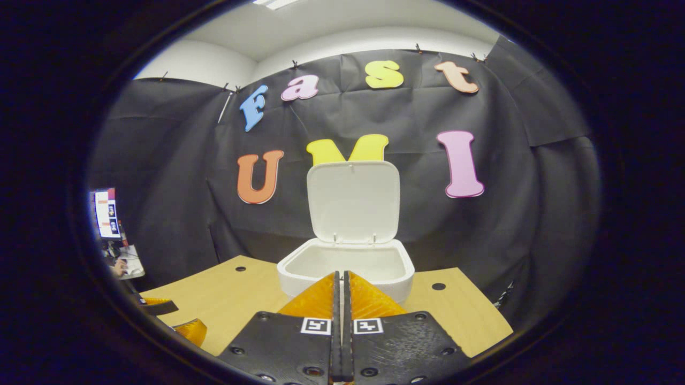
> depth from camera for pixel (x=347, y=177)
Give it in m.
0.354 m
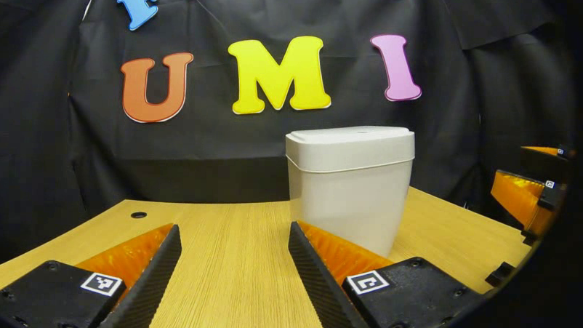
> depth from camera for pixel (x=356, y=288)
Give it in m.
0.078 m
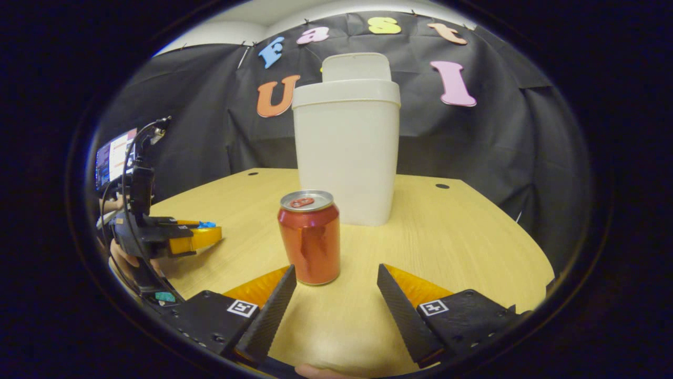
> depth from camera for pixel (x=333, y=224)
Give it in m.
0.165 m
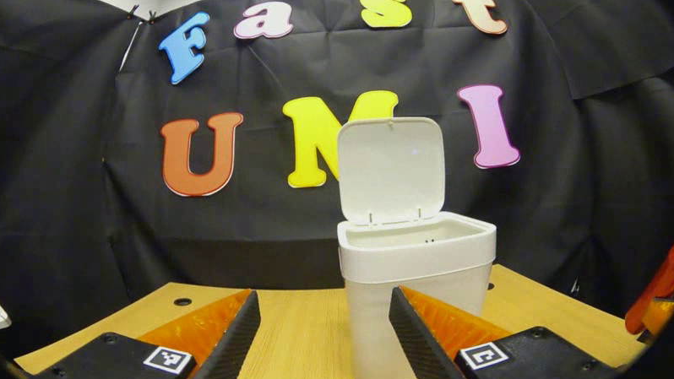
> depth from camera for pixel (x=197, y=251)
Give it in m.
0.684 m
